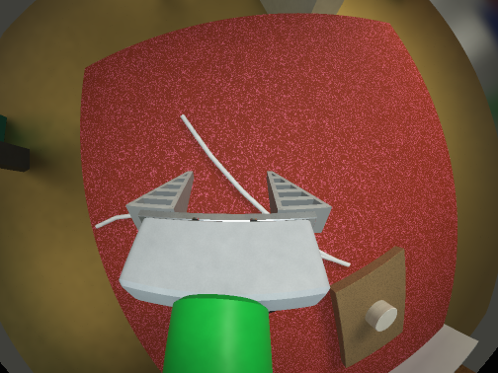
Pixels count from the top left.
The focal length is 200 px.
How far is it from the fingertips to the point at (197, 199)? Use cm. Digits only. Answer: 11.8
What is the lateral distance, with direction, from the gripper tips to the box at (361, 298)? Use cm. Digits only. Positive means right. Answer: +20.3
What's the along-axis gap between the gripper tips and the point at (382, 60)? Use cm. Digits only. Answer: 25.1
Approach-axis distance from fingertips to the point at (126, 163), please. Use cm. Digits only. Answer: 9.1
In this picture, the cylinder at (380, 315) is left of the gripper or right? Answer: right
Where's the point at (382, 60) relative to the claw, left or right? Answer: right
